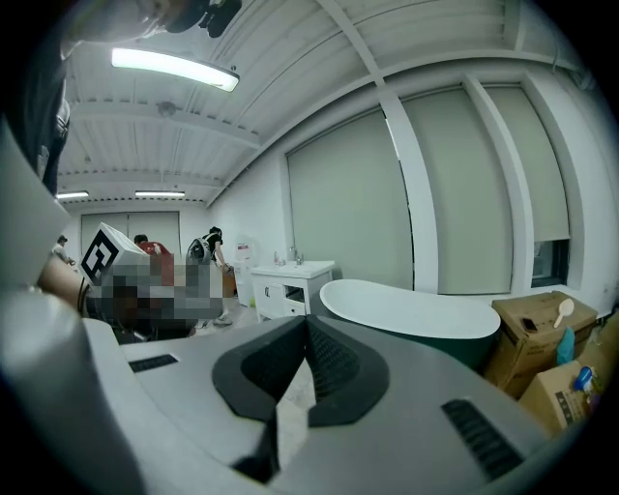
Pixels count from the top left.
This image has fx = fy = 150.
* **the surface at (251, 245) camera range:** 2.733 meters
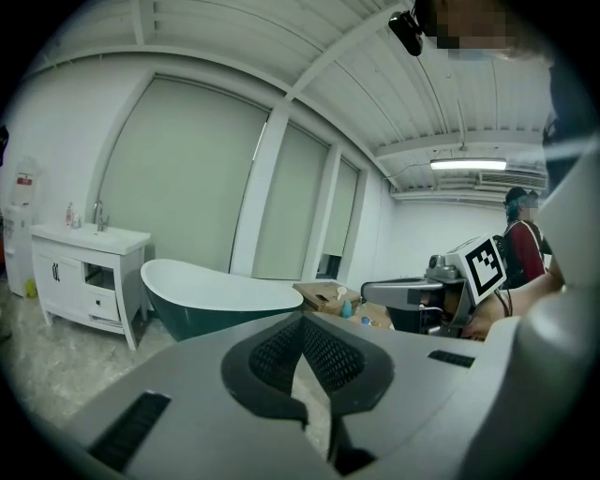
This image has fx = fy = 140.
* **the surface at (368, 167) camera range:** 2.316 meters
